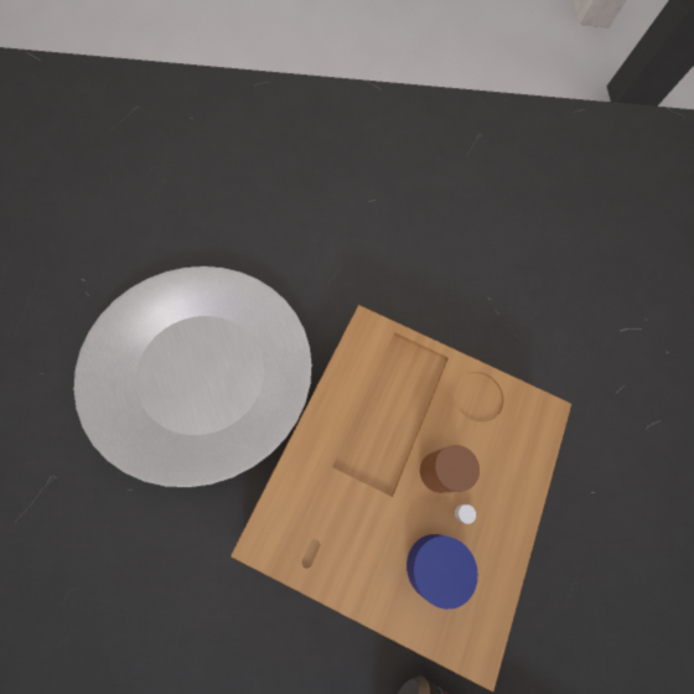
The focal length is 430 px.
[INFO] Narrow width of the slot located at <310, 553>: 0.006 m
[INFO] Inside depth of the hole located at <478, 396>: 0.003 m
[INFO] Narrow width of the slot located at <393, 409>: 0.042 m
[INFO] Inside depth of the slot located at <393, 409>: 0.005 m
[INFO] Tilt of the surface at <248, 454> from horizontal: 23 degrees
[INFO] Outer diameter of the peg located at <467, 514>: 0.011 m
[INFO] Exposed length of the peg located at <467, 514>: 0.008 m
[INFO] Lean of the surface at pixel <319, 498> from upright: 90 degrees
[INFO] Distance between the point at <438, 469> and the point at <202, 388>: 0.192 m
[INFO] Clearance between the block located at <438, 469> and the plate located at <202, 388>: 0.005 m
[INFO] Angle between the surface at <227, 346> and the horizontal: 0 degrees
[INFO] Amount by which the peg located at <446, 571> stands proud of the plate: 0.019 m
